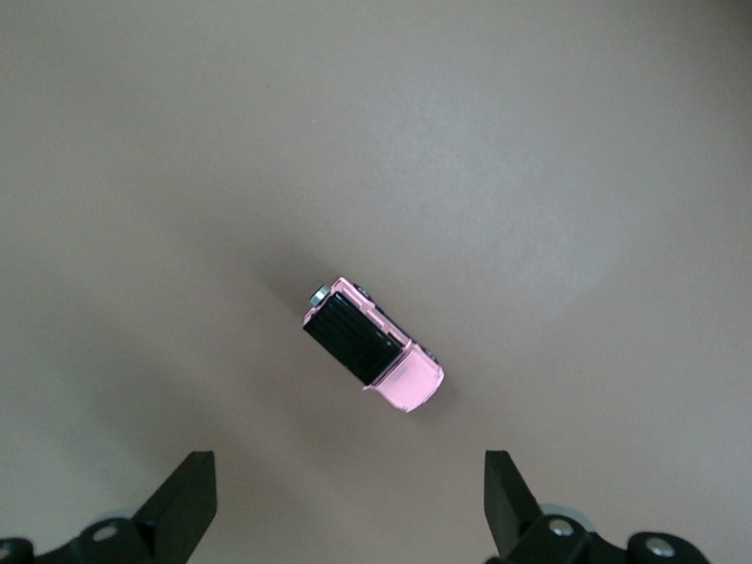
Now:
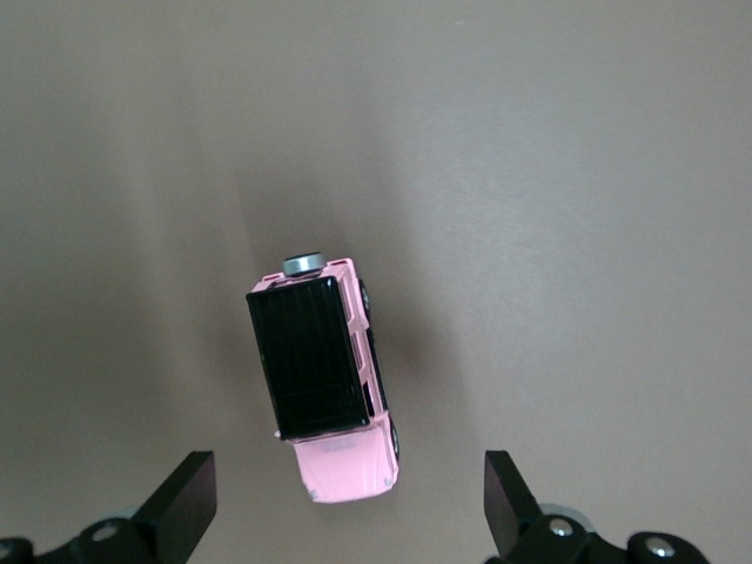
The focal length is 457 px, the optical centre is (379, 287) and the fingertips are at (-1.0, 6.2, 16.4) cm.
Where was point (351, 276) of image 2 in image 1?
[347, 285]
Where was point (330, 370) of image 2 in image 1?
[366, 337]
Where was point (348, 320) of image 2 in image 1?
[359, 308]
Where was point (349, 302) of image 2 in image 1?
[354, 299]
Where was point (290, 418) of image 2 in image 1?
[363, 372]
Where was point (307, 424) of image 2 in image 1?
[373, 371]
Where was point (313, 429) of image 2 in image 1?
[379, 372]
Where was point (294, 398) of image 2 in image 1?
[359, 362]
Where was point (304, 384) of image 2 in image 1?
[359, 352]
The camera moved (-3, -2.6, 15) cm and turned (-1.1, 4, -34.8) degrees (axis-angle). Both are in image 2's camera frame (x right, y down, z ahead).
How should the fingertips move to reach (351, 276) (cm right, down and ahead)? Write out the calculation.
Match in image 1: (347, 285)
Lens distortion: small
With the camera's turn undone = (347, 285) rotated by (1.1, -4, 34.8) degrees = (326, 249)
Disparity in y = 249 - 276 = -27 px
Pixels from centre = 249 - 287 = -38 px
Depth = (focal length · move down - pixels from centre · move ahead) / disparity = (457 · (-2.6) - (-38) · 15) / (-27) = (-1188.2 - (-570)) / (-27) = -618.2 / (-27) = 22.9 cm
Right of the camera = (x - centre x) · depth / focal length = (351 - 379) · 22.9 / 457 = -1.4 cm
Down from the camera = (y - centre y) · depth / focal length = (276 - 287) · 22.9 / 457 = -0.6 cm
From the fingertips = (right, down, depth) - fingertips = (-1.4, -0.6, 22.9) - (-1.0, 6.2, 16.4) = (-0.4, -6.8, 6.5) cm
Would the fingertips close on that exact spot? no
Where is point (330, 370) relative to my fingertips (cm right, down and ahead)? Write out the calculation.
Match in image 1: (366, 337)
Lens distortion: small
With the camera's turn undone = (366, 337) rotated by (1.1, -4, 34.8) degrees = (312, 303)
Disparity in y = 303 - 370 = -67 px
Pixels from centre = 303 - 287 = 16 px
Depth = (focal length · move down - pixels from centre · move ahead) / disparity = (457 · (-2.6) - 16 · 15) / (-67) = (-1188.2 - 240) / (-67) = -1428.2 / (-67) = 21.3 cm
Right of the camera = (x - centre x) · depth / focal length = (330 - 379) · 21.3 / 457 = -2.3 cm
Down from the camera = (y - centre y) · depth / focal length = (370 - 287) · 21.3 / 457 = 3.9 cm
From the fingertips = (right, down, depth) - fingertips = (-2.3, 3.9, 21.3) - (-1.0, 6.2, 16.4) = (-1.3, -2.3, 4.9) cm
Would the fingertips close on that exact spot? no
